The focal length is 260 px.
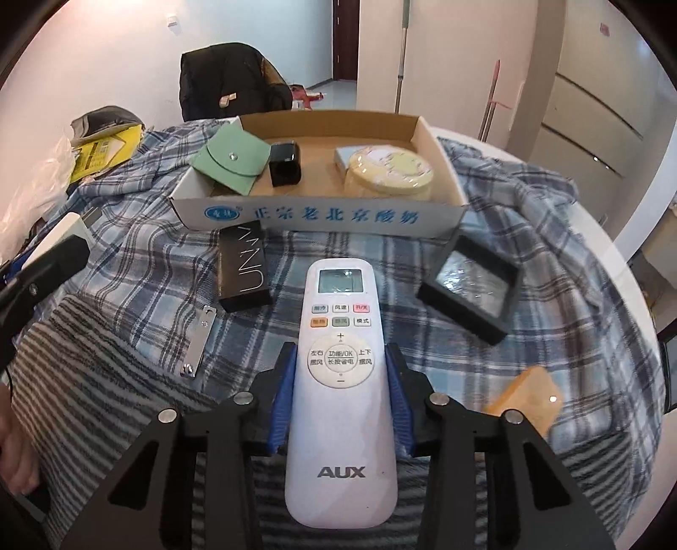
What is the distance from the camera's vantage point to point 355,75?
3083mm

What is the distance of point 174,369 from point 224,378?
0.038m

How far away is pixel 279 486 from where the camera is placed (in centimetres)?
9.3

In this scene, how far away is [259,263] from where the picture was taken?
0.547ft

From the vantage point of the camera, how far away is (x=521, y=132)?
880 mm

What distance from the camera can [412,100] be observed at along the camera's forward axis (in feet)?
3.800

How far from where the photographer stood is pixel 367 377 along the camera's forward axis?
3.98 inches

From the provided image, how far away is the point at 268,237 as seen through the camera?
199mm

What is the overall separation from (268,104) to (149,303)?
1364 millimetres

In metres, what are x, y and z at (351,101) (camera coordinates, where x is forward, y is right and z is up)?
(2.528, 0.168, 2.130)

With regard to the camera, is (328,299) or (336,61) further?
(336,61)

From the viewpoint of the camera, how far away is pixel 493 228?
8.50 inches

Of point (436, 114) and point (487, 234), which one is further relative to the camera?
point (436, 114)

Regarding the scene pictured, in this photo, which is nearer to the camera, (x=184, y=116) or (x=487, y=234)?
(x=487, y=234)

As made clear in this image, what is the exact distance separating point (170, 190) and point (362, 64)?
1468 mm

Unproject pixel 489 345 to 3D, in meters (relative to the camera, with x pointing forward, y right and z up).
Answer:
(0.150, 0.102, -0.042)

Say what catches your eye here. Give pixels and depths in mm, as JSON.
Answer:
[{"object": "open cardboard box", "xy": [317, 216], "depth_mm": 189}, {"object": "white AUX remote", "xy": [341, 427], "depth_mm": 86}, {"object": "metal clip", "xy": [199, 341], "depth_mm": 147}, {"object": "black frame case", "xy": [468, 288], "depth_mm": 176}, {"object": "green pouch", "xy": [231, 163], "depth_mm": 229}, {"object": "orange block", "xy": [525, 396], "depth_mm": 111}]

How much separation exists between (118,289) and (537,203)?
40.4cm
